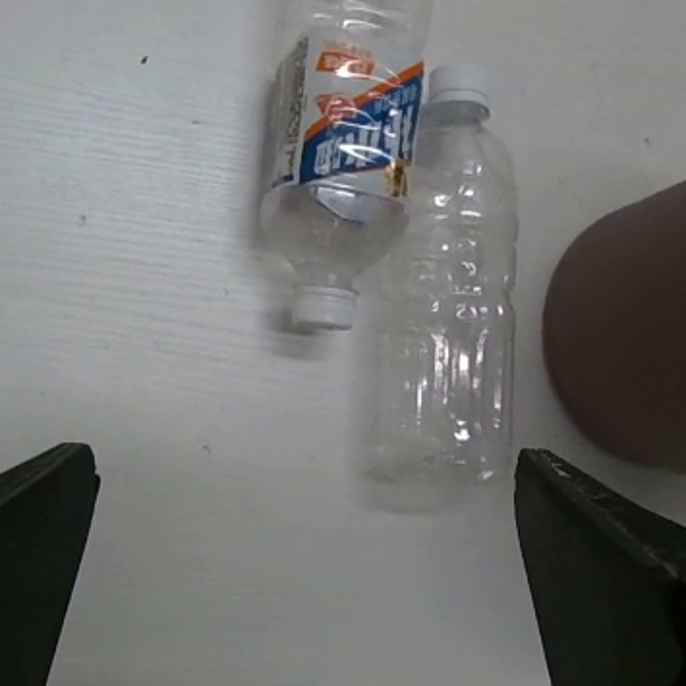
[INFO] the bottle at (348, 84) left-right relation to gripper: right
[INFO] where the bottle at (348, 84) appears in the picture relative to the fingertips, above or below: above
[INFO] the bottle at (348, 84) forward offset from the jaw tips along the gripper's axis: 231mm
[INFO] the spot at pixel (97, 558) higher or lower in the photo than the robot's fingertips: lower
